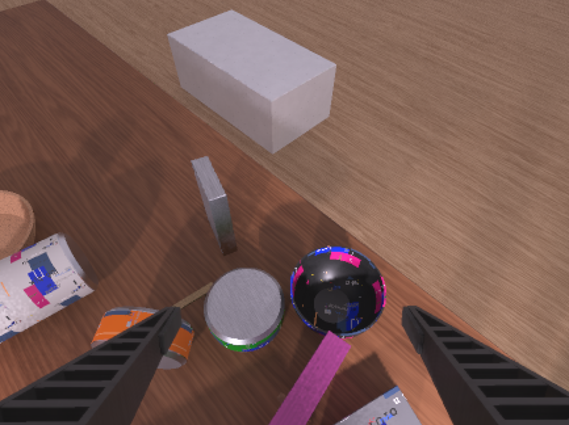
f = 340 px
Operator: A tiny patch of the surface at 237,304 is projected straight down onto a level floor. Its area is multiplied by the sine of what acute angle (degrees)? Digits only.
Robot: 90
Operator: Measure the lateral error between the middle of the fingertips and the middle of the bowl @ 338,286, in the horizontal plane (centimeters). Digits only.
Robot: 11
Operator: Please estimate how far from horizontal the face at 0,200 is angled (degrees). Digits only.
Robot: 66
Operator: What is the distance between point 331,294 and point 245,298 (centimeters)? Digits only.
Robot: 10
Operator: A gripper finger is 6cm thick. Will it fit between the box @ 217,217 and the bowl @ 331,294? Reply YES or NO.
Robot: YES
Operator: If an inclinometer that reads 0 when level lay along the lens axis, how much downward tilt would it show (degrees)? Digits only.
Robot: 54
